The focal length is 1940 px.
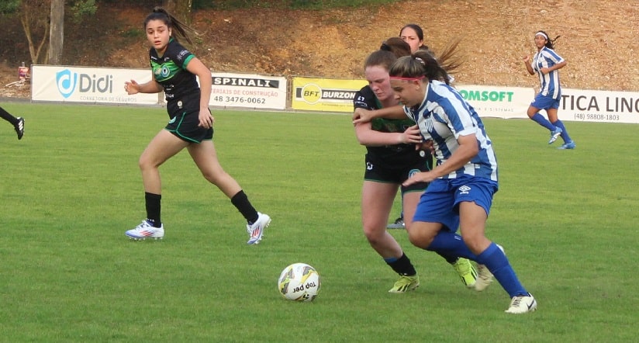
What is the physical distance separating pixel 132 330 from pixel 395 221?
29.4ft

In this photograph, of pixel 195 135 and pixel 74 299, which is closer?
pixel 74 299

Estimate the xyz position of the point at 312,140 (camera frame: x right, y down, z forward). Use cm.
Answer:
(-14, -61, 3775)

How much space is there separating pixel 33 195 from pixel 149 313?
33.5ft

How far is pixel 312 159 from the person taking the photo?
99.2 feet

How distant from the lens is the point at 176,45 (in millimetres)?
15500

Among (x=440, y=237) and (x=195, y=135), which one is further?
(x=195, y=135)

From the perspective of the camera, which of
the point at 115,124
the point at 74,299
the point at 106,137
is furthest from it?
the point at 115,124

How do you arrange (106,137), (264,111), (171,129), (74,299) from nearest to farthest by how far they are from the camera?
(74,299) → (171,129) → (106,137) → (264,111)

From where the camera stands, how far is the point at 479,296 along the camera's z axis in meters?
12.1

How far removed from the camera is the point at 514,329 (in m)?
10.2

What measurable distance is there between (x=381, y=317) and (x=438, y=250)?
1.02m

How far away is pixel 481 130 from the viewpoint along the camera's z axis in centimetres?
1097

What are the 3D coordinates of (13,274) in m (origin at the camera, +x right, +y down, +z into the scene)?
(-1.99, 0.67, 12.61)

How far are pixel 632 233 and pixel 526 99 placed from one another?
43449 mm

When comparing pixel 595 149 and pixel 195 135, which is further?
pixel 595 149

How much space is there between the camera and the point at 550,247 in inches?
623

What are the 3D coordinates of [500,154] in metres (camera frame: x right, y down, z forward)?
(3.19, -0.31, 34.22)

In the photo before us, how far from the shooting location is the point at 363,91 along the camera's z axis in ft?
40.8

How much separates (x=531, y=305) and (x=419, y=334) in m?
1.20

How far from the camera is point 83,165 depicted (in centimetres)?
2659

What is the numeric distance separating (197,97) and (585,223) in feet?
15.8

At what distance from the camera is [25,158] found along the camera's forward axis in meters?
27.7
